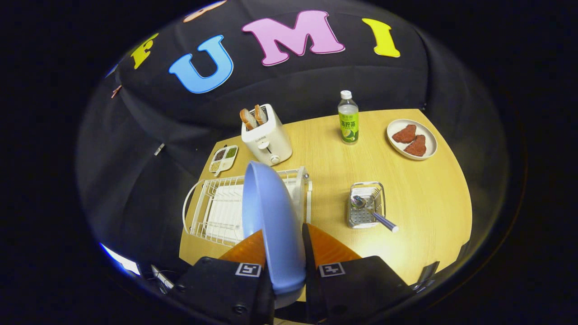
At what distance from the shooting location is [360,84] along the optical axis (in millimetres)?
518

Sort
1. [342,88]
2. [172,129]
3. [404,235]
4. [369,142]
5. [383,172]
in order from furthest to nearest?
[172,129]
[342,88]
[369,142]
[383,172]
[404,235]

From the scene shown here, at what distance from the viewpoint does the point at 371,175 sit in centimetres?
38.2

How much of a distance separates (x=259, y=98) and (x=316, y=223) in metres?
0.630

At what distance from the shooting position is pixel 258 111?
1.503 feet

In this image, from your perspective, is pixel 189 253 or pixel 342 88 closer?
pixel 189 253

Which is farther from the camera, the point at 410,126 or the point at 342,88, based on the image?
the point at 342,88

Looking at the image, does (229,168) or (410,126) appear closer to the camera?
(410,126)

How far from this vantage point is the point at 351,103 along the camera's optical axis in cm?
35.3

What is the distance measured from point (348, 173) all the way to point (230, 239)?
0.432 m

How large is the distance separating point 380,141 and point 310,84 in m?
0.396

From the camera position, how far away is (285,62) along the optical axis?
1.468 ft

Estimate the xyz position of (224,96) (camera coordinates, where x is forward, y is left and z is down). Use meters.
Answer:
(0.579, 0.333, -0.399)

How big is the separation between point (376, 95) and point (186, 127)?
43.52 inches

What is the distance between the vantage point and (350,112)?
365mm

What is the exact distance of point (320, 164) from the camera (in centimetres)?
46.4

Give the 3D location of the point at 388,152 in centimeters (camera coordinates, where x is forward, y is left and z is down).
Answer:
(40.5, -30.6, -5.8)

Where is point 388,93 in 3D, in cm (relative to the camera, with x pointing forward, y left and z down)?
(53.2, -47.5, -43.1)

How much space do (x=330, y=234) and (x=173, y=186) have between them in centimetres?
99.0

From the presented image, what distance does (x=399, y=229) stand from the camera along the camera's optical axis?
0.259m

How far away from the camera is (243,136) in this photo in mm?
425

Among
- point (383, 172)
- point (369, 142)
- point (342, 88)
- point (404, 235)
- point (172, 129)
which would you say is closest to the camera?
point (404, 235)

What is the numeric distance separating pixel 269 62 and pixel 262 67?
40 millimetres
